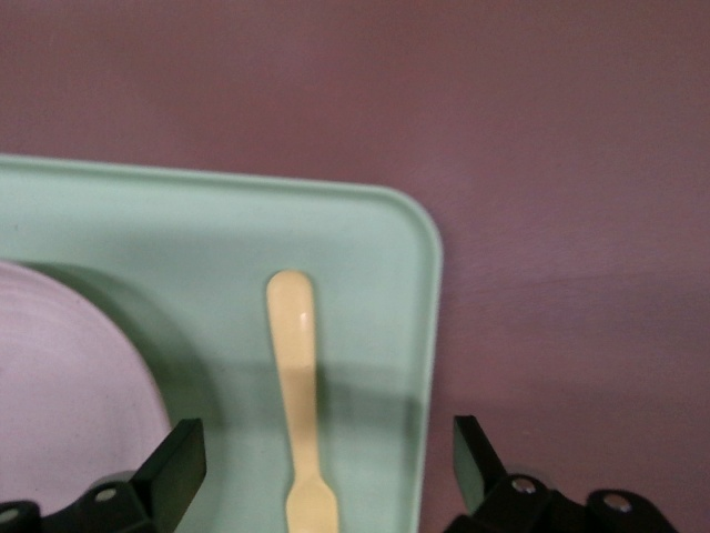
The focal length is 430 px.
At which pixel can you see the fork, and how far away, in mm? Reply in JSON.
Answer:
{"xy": [300, 401], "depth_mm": 211}

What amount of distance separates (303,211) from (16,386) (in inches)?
6.60

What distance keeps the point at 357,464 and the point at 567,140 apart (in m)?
0.195

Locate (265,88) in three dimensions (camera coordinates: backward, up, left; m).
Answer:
(-0.215, 0.090, 0.046)

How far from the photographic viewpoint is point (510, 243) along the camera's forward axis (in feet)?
0.712

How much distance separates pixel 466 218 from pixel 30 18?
0.240 m

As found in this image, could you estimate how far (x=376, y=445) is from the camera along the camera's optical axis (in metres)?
0.214

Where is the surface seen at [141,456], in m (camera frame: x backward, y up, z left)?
(-0.213, -0.094, 0.108)

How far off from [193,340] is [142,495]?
0.107 metres

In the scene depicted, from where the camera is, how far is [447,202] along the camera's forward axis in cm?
21.6

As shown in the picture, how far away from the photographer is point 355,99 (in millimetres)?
215

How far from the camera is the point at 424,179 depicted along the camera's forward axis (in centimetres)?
21.6

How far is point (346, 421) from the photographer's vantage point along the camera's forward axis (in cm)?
21.4

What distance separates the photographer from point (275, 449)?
0.214 m

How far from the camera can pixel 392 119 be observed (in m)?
0.216
